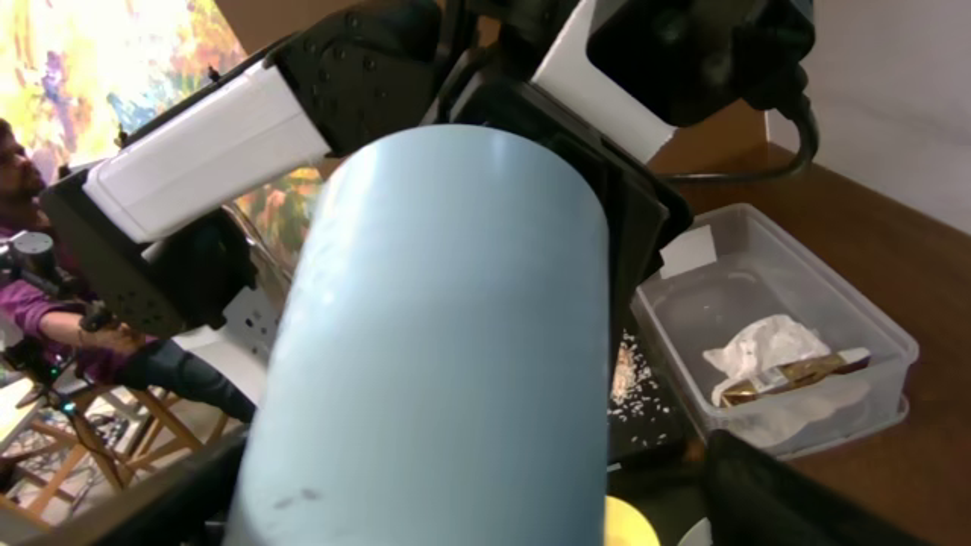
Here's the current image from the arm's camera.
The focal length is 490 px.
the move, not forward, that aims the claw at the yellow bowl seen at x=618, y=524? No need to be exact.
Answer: 125 millimetres right and 328 millimetres down
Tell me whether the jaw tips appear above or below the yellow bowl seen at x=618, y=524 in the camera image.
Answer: above
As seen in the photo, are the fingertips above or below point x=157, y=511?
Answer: above
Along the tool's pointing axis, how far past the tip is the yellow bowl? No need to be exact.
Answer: 244 millimetres
